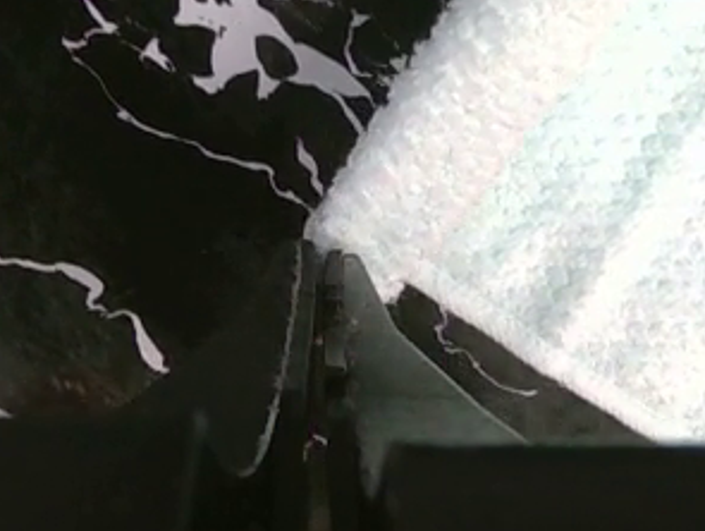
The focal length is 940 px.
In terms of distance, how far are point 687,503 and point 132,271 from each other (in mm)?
163

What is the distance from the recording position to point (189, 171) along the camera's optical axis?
0.594 feet

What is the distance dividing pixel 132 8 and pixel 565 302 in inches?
4.01

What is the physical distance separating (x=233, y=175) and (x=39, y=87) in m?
0.040

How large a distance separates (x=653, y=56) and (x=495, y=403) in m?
0.082

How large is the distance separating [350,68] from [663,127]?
2.41 inches

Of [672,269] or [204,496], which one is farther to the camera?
[672,269]

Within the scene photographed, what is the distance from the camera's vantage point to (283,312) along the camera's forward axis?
115 millimetres

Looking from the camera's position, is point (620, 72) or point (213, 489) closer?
point (213, 489)

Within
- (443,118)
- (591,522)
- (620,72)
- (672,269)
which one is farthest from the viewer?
(672,269)

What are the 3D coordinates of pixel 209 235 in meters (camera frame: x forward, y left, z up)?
(0.186, 0.029, 0.006)

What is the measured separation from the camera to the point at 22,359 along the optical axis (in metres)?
0.191

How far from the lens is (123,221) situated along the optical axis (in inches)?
7.21

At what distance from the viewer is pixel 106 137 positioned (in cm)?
17.7

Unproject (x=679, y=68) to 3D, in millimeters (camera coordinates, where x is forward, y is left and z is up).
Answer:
(174, -62, 37)

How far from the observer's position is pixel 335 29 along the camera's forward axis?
0.573 ft

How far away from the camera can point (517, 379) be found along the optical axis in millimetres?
207

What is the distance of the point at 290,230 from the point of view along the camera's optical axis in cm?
18.8

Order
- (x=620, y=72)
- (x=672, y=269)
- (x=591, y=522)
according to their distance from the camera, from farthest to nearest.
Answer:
(x=672, y=269)
(x=620, y=72)
(x=591, y=522)

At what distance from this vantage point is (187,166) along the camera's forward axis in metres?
0.181

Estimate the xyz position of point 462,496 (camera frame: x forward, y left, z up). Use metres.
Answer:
(0.034, -0.004, -0.008)

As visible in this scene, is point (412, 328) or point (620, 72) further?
point (412, 328)

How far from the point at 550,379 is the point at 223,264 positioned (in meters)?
0.076
